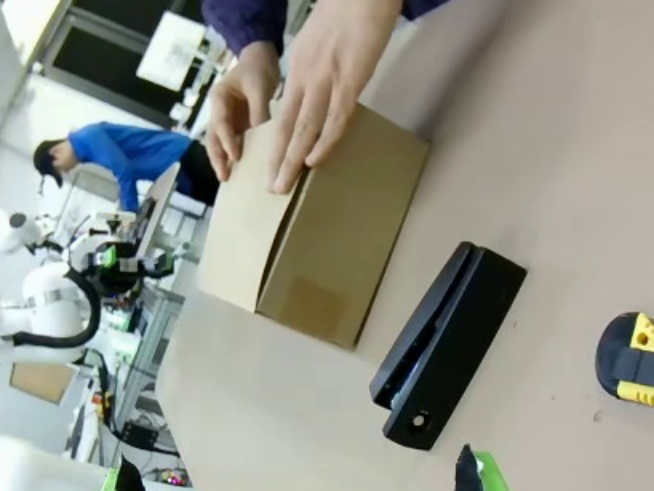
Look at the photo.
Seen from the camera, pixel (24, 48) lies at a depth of 5272 mm.
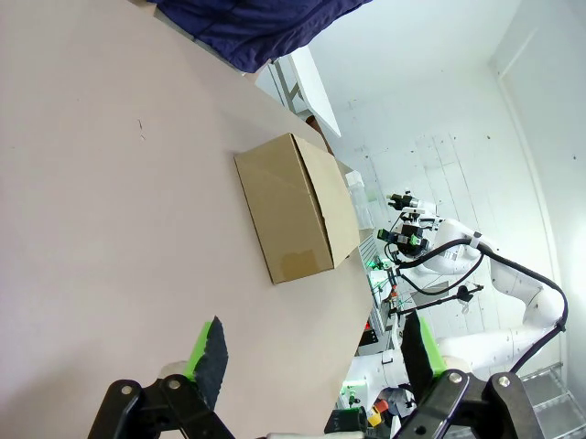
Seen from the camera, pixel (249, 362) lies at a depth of 327 mm.
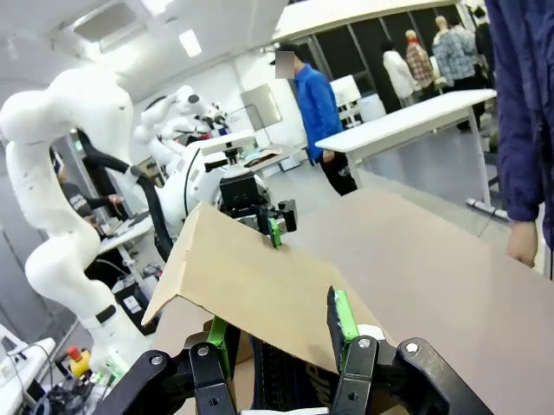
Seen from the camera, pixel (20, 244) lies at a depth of 2694 mm.
